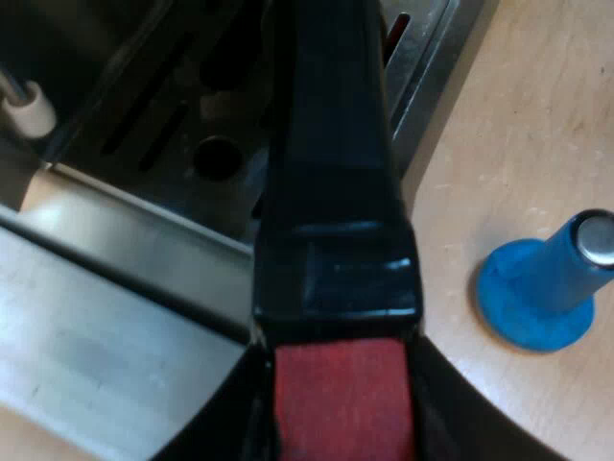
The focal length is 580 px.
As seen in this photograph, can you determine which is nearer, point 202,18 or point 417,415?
point 417,415

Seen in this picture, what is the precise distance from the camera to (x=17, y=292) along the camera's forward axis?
20.7cm

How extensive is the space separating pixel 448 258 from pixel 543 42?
14.6 centimetres

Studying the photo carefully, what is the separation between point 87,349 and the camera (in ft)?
0.656

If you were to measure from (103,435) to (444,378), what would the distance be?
13.7 centimetres

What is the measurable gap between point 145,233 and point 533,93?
0.218m

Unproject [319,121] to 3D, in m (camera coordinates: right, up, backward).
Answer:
(0.001, 0.022, -0.103)

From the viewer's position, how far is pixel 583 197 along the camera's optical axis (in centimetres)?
28.9

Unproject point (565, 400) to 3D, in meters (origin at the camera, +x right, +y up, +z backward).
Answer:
(0.107, -0.066, -0.249)

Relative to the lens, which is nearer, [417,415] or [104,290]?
[417,415]

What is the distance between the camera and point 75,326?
203 mm

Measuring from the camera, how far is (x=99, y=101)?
0.763ft

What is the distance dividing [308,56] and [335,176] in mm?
26

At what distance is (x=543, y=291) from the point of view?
0.755 feet

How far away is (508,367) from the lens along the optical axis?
25.4cm

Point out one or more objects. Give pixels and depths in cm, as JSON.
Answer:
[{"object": "blue tamper", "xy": [547, 288], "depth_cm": 22.7}]

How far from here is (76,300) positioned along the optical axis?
0.207 metres
